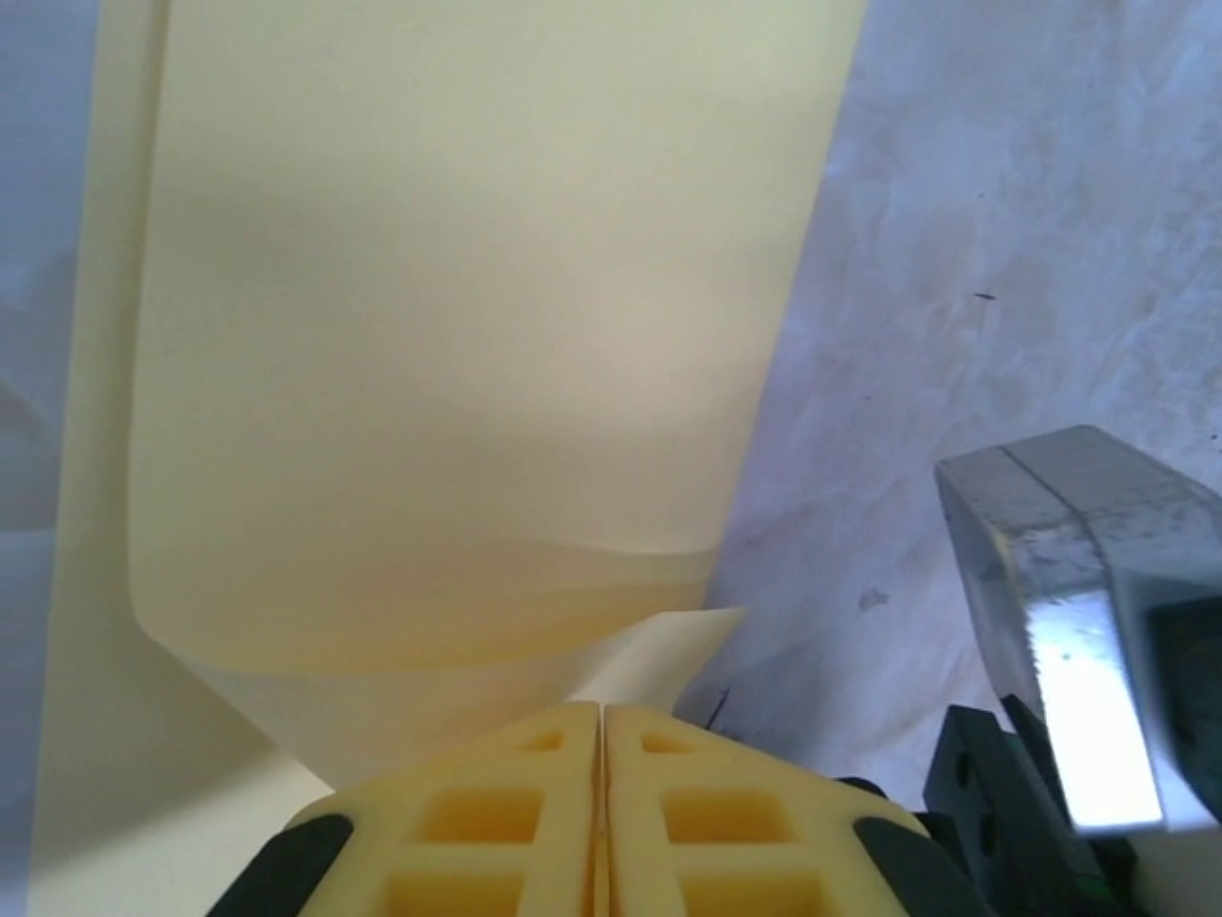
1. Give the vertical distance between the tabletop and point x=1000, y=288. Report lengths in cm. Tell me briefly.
Relative to the tabletop, the height of point x=1000, y=288 is 0.0 cm.
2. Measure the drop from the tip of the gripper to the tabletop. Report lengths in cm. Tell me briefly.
The fingertips are 2.3 cm off the tabletop.
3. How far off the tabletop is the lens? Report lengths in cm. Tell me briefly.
The lens's height over the tabletop is 8.1 cm.
